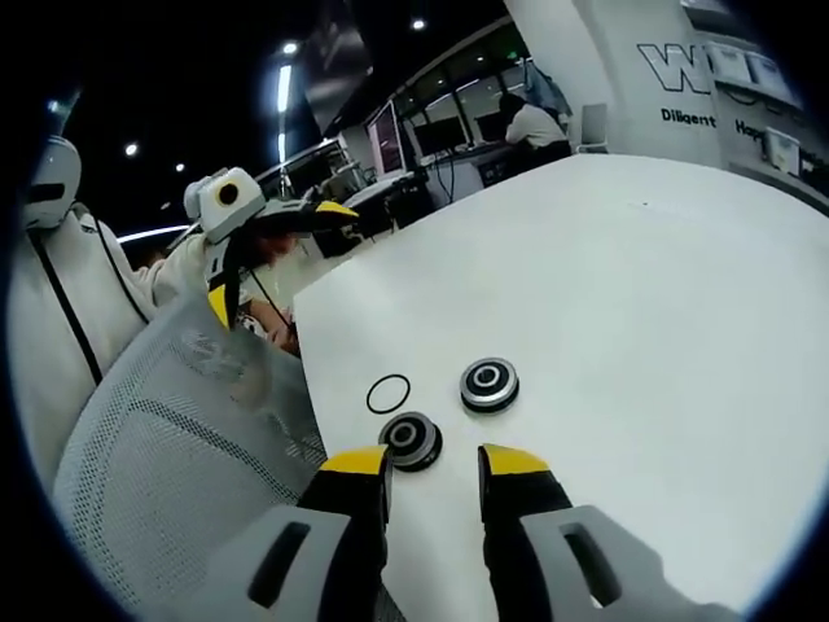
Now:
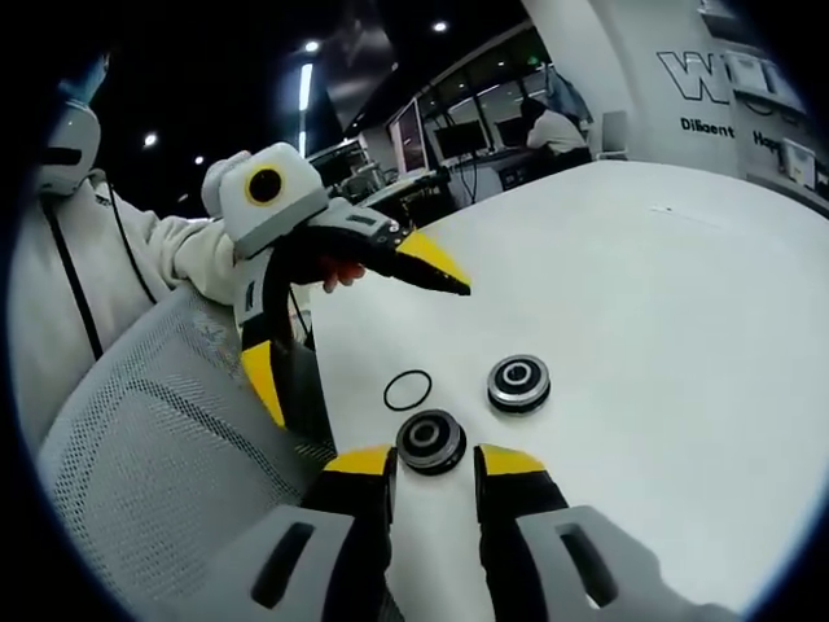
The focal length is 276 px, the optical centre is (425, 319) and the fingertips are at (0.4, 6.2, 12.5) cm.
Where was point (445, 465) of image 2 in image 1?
[423, 463]
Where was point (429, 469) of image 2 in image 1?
[408, 467]
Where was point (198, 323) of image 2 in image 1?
[191, 340]
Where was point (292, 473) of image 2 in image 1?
[287, 476]
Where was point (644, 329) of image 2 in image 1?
[614, 327]
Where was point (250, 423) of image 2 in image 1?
[245, 433]
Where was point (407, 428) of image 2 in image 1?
[388, 429]
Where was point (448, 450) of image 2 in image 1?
[425, 449]
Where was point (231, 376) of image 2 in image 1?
[225, 389]
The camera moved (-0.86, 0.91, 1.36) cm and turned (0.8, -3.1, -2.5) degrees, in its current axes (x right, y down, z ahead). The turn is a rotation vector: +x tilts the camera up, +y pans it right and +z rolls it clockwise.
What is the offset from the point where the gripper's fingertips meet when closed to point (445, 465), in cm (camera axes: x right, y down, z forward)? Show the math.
Match in image 1: (423, 463)
Lens distortion: too large to triangulate
Depth: about 14.6 cm
Right of the camera: about 1.2 cm
Down from the camera: about 8.6 cm
Offset = (right, down, depth) - fingertips = (1.2, 8.6, 14.6) - (0.4, 6.2, 12.5) = (0.8, 2.4, 2.1) cm
Between the fingers? no
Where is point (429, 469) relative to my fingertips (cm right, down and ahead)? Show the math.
Match in image 1: (408, 467)
Lens distortion: too large to triangulate
Depth: about 14.7 cm
Right of the camera: about 0.3 cm
Down from the camera: about 9.0 cm
Offset = (right, down, depth) - fingertips = (0.3, 9.0, 14.7) - (0.4, 6.2, 12.5) = (-0.1, 2.8, 2.2) cm
Between the fingers? no
